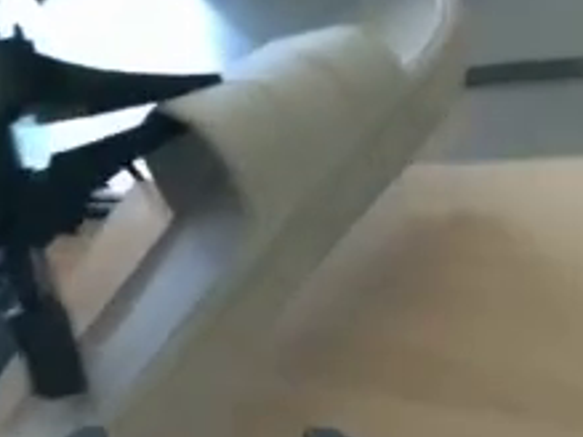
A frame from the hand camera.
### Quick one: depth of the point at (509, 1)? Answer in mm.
Roughly 2421 mm.

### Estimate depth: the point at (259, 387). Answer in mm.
Close to 366 mm.

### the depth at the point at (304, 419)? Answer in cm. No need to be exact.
It's roughly 34 cm from the lens.

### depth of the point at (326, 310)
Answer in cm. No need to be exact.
38 cm, roughly.

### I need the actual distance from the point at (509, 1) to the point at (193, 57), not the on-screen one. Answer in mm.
Best guess: 1219 mm.

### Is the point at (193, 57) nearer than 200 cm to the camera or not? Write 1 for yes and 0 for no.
0

